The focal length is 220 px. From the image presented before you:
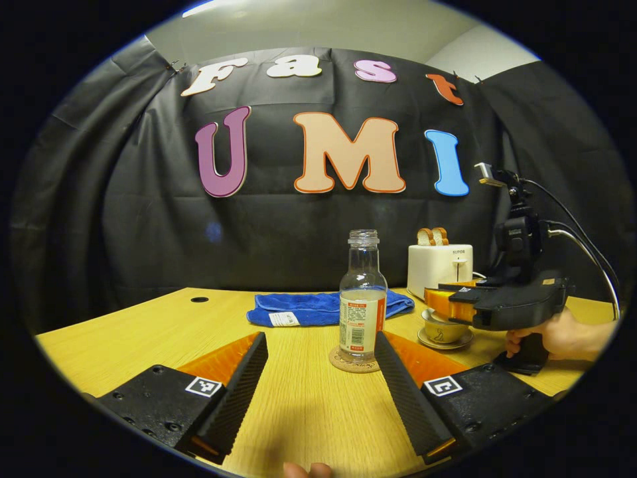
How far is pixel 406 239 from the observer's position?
612 millimetres

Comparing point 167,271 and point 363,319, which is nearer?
point 363,319

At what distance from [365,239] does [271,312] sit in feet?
0.965

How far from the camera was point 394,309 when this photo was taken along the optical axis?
0.396 meters

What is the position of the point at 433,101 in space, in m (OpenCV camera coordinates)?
(0.464, -0.639, 0.596)

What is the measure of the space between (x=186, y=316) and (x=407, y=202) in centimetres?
69.2

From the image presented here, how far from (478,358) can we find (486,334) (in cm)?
8.6

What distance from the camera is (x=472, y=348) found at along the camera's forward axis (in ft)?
0.690

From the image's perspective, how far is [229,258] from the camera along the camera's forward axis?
62.6cm

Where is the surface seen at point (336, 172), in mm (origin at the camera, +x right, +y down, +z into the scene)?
(51, -219, 590)

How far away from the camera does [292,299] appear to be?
482 millimetres

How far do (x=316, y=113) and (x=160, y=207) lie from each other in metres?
0.648

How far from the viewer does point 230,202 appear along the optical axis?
1.973 ft

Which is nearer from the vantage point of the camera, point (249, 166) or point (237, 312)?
point (237, 312)

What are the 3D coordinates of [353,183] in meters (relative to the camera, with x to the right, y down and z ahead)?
(0.100, -0.182, 0.587)

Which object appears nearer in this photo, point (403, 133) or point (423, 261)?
point (423, 261)

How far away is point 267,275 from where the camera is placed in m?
0.630

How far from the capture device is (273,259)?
62.3 centimetres

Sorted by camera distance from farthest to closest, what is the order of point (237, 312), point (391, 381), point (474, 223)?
point (474, 223) > point (237, 312) > point (391, 381)

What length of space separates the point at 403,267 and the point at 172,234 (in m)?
0.775

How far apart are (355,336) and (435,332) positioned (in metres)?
0.122

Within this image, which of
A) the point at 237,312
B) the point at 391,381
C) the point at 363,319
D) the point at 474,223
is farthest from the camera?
the point at 474,223

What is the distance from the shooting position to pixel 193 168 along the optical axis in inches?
24.08
